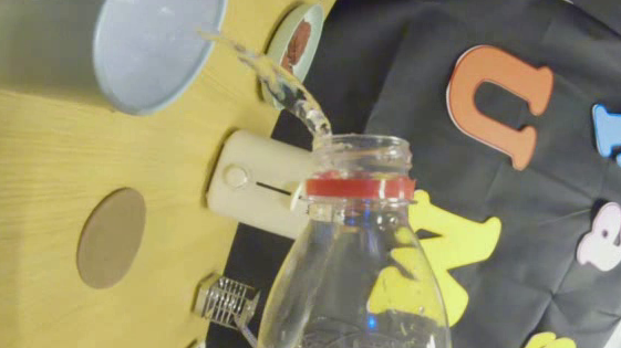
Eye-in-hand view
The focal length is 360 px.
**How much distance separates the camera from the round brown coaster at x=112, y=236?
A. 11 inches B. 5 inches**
A

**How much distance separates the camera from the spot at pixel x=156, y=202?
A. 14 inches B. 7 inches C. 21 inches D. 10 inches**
A

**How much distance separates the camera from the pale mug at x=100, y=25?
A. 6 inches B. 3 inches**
B

